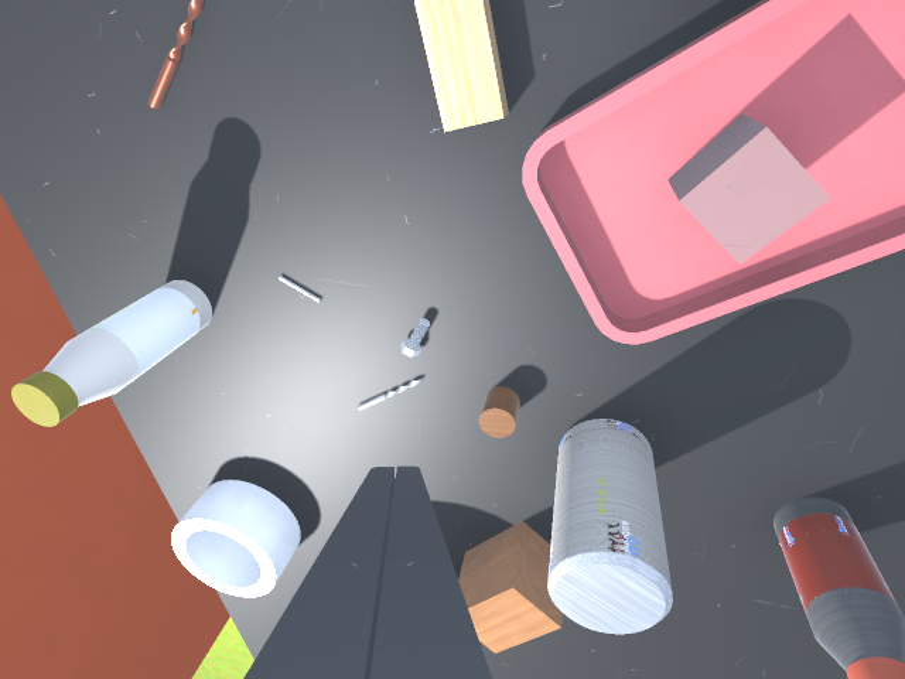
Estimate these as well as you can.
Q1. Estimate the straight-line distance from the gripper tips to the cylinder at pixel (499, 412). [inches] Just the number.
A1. 9.6

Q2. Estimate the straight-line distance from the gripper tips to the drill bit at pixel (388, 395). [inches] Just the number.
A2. 11.3

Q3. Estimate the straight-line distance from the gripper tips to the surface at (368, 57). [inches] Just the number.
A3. 10.2

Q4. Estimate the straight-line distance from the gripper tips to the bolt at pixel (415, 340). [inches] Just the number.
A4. 9.8

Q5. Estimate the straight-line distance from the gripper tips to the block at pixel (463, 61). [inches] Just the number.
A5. 8.9

